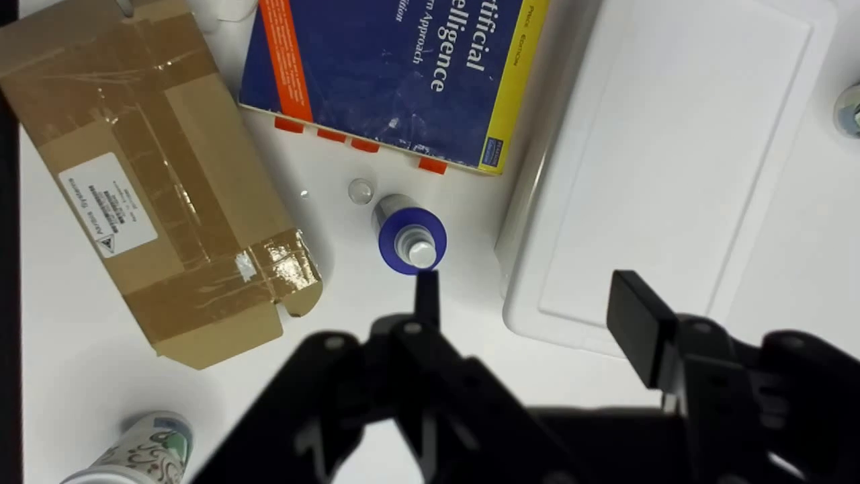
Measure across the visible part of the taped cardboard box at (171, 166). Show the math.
Physical span ≈ 15.4 cm
Endpoints: (74, 215), (246, 129)
Span in pixels = sqrt((246 - 74)^2 + (215 - 129)^2) = 192 px
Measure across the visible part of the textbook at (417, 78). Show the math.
Physical span ≈ 23.9 cm
Endpoints: (245, 66), (525, 87)
Span in pixels = sqrt((525 - 245)^2 + (87 - 66)^2) = 281 px
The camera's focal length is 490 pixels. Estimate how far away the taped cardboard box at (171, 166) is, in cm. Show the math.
Distance = focal length * physical span / span in pixels = 490 * 15.4 / 192 = 39.3 cm
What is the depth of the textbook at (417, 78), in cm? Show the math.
Distance = focal length * physical span / span in pixels = 490 * 23.9 / 281 = 41.7 cm
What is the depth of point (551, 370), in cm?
54.9
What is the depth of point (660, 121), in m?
0.404
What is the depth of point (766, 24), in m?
0.401
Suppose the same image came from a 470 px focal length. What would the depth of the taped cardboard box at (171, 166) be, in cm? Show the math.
Distance = focal length * physical span / span in pixels = 470 * 15.4 / 192 = 37.7 cm
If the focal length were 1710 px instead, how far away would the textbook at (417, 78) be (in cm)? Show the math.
Distance = focal length * physical span / span in pixels = 1710 * 23.9 / 281 = 145.4 cm
